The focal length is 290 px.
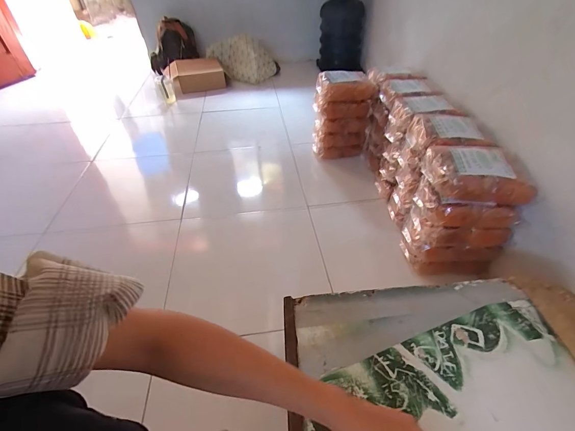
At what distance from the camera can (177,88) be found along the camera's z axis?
6.005 ft

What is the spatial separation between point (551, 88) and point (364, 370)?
625mm

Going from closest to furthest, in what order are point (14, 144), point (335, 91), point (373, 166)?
point (335, 91), point (373, 166), point (14, 144)

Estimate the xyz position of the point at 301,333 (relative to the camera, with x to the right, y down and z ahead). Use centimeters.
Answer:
(2.2, 18.8, 46.6)

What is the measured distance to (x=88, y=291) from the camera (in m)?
0.20

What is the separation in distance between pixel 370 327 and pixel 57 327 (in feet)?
1.33

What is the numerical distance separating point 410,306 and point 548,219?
0.31 meters

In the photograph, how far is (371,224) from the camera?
0.91m

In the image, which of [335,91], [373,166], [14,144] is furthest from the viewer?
[14,144]

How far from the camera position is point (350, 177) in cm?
112.3

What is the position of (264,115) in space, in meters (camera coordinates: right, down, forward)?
(-0.124, -0.532, 1.557)

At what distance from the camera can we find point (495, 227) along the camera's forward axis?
1.989ft

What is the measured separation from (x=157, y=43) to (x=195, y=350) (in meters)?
2.26

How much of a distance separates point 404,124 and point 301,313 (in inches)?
22.68

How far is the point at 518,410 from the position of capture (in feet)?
1.21

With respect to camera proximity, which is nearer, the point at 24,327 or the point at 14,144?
the point at 24,327

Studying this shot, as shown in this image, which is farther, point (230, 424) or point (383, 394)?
point (230, 424)

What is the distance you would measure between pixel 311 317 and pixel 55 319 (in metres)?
0.36

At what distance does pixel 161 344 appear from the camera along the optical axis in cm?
26.9

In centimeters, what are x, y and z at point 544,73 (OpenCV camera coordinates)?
(50.8, -28.1, 57.7)

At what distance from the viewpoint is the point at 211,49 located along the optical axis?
1.86m

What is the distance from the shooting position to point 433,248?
0.66 meters

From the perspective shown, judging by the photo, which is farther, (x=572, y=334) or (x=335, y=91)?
(x=335, y=91)
